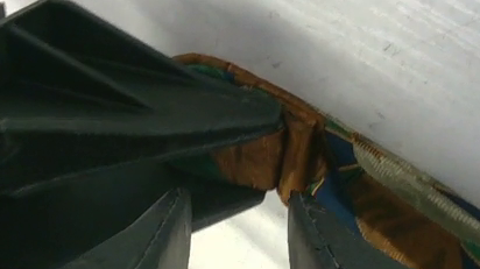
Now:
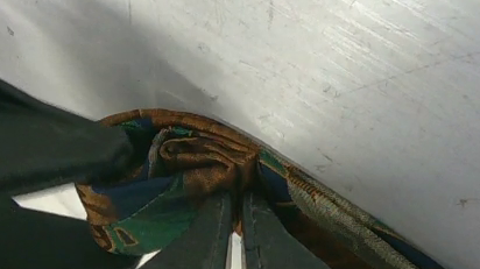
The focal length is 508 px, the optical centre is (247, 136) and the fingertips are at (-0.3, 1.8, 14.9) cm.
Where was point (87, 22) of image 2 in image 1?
out of view
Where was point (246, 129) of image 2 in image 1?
[304, 93]
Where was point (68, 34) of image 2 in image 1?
[140, 10]
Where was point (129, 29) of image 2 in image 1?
[204, 1]
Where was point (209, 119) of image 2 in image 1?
[269, 84]
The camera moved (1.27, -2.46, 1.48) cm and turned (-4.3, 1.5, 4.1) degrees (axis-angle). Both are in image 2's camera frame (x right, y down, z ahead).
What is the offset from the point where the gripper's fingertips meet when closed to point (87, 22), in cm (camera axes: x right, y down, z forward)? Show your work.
Match in image 1: out of view, so can't triangulate
Estimated depth ≈ 16.8 cm
Right of the camera = (x - centre x) · depth / focal length = (87 - 247) · 16.8 / 508 = -5.3 cm
Down from the camera = (y - centre y) · depth / focal length = (22 - 136) · 16.8 / 508 = -3.8 cm
Offset = (right, down, depth) - fingertips = (-5.3, -3.8, 16.8) - (-0.3, 1.8, 14.9) = (-5.0, -5.6, 1.9) cm
Would the fingertips close on that exact spot? no
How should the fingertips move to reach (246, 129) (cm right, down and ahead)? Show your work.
Match in image 1: (304, 93)
Lens distortion: small
With the camera's turn undone = (304, 93) rotated by (4.3, -1.5, -4.1) degrees = (286, 51)
Shift in y = 51 - 129 = -78 px
Pixels from centre = 51 - 136 = -85 px
Depth = (focal length · move down - pixels from centre · move ahead) / shift = (508 · (-2.46) - (-85) · 1.48) / (-78) = (-1249.68 - (-125.8)) / (-78) = -1123.88 / (-78) = 14.4 cm
Right of the camera = (x - centre x) · depth / focal length = (246 - 247) · 14.4 / 508 = 0.0 cm
Down from the camera = (y - centre y) · depth / focal length = (129 - 136) · 14.4 / 508 = -0.2 cm
Offset = (right, down, depth) - fingertips = (0.0, -0.2, 14.4) - (-0.3, 1.8, 14.9) = (0.3, -2.0, -0.5) cm
Would the fingertips close on that exact spot? maybe
